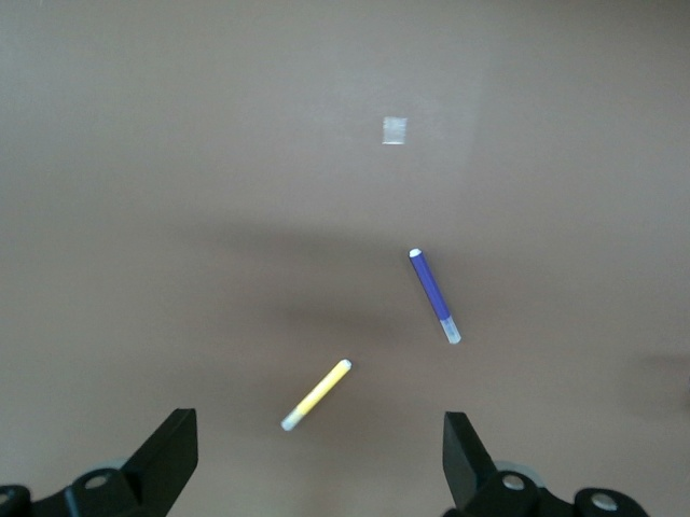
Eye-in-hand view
What is the distance between the camera and the surface at (24, 163)? No need to be exact.

Maybe 20 inches.

Estimate the distance from the camera to the surface at (205, 57). No need to be exact.

Close to 19 inches.

Where in the image do you see a yellow pen, and how far from the camera (in inches)?

(318, 394), 22 inches

